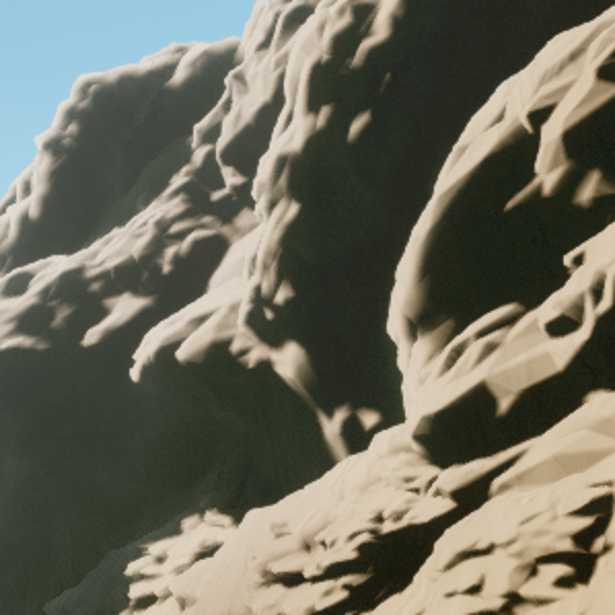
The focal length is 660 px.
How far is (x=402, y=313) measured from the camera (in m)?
22.2

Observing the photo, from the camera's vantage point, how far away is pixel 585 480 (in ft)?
43.7

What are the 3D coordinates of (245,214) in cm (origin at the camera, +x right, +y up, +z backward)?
(-483, 786, -5968)

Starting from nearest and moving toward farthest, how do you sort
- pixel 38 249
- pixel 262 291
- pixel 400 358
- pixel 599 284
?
pixel 599 284, pixel 400 358, pixel 262 291, pixel 38 249

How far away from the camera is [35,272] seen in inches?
2803

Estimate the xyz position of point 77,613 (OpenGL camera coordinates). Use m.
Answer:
(-14.81, -20.46, -46.19)

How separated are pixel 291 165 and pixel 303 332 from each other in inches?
398

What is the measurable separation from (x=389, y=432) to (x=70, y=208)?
7190 centimetres

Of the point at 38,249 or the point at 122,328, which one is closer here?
the point at 122,328

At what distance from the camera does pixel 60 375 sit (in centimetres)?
5910

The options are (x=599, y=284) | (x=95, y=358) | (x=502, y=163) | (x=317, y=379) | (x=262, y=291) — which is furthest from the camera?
(x=95, y=358)

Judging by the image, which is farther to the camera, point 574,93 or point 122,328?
point 122,328

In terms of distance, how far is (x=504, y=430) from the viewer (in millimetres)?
17006

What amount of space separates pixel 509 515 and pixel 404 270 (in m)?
9.62

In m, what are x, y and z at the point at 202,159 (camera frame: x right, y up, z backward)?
(-9.53, 14.20, -68.06)

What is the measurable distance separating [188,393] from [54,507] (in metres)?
22.6

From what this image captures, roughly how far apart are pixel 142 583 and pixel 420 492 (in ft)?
86.4

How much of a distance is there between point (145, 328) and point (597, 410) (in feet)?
155

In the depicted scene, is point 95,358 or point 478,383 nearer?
point 478,383

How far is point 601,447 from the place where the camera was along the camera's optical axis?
1381 centimetres

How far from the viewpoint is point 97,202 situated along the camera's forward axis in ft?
282

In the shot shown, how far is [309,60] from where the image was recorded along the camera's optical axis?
41.2 m

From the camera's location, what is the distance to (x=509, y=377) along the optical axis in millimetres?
16932
